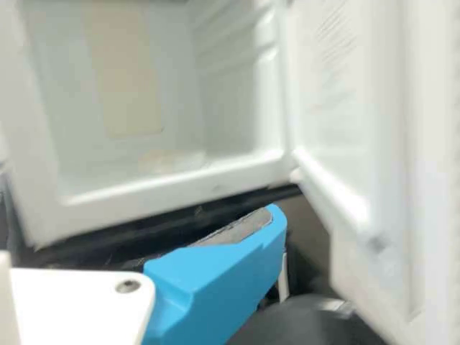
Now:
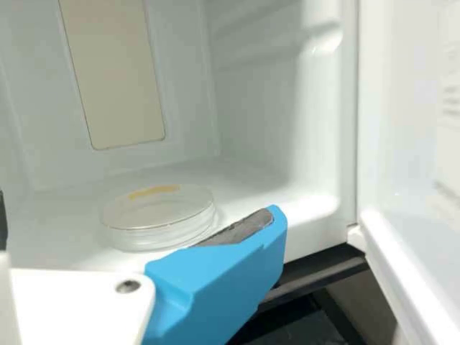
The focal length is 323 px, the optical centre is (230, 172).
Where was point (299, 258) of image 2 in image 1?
[259, 189]
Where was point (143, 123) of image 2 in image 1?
[146, 121]
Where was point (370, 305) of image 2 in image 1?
[312, 231]
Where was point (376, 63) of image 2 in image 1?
[295, 65]
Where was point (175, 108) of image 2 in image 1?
[170, 109]
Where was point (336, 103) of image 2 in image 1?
[276, 90]
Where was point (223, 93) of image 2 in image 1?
[206, 98]
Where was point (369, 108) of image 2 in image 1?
[294, 91]
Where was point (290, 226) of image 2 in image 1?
[252, 166]
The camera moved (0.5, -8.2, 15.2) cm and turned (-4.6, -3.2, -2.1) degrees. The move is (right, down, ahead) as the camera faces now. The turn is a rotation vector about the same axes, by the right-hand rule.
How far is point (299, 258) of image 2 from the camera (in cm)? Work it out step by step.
In image 1: (259, 189)
Lens distortion: small
With the camera's turn undone = (259, 189) rotated by (4.6, 3.2, 2.1) degrees = (277, 164)
Disparity in y = 164 - 258 = -94 px
Pixels from centre = 164 - 172 = -8 px
Depth = (focal length * move down - pixels from centre * move ahead) / disparity = (323 * (-8.2) - (-8) * 15.2) / (-94) = (-2648.6 - (-121.6)) / (-94) = -2527 / (-94) = 26.9 cm
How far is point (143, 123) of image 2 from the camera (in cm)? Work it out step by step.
In image 1: (146, 121)
Lens distortion: small
With the camera's turn undone = (146, 121) rotated by (4.6, 3.2, 2.1) degrees = (166, 92)
Disparity in y = 92 - 123 = -31 px
Pixels from centre = 92 - 172 = -80 px
Depth = (focal length * move down - pixels from centre * move ahead) / disparity = (323 * (-8.2) - (-80) * 15.2) / (-31) = (-2648.6 - (-1216)) / (-31) = -1432.6 / (-31) = 46.2 cm
